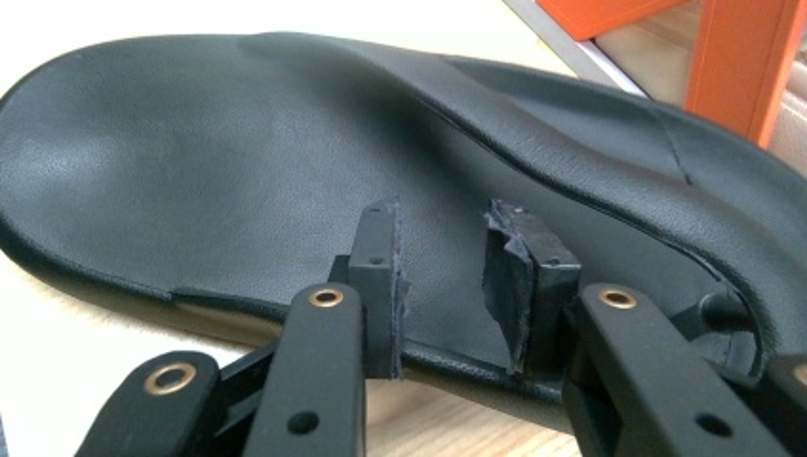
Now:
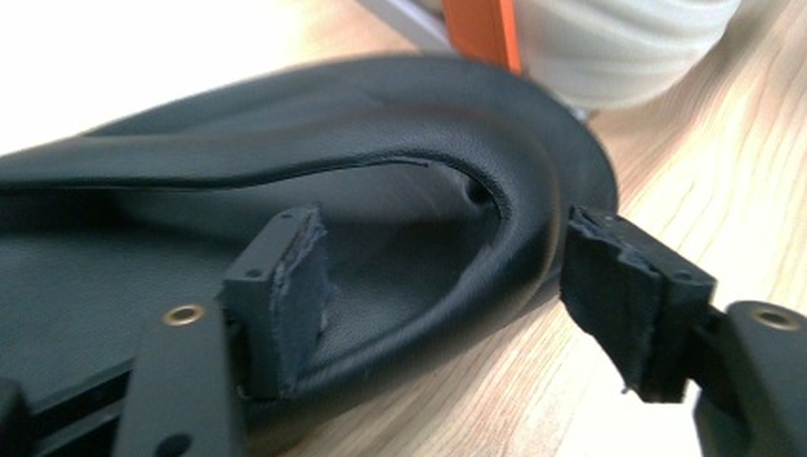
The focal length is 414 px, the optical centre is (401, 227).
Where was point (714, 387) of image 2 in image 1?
on the gripper
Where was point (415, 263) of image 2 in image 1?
hidden
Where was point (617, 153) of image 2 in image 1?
out of view
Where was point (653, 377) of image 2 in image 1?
on the gripper
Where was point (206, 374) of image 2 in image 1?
on the gripper
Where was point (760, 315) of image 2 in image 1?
on the gripper
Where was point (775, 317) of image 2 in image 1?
on the gripper
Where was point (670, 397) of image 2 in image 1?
on the gripper
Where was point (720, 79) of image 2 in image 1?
out of view
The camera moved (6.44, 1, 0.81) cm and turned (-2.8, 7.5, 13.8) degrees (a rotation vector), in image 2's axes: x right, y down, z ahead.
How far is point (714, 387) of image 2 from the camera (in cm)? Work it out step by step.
In image 1: it moves with the camera, so can't triangulate
Estimated depth ≈ 6.3 cm
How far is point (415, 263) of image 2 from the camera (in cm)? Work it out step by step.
In image 1: hidden, so can't triangulate
Estimated depth ≈ 11.6 cm
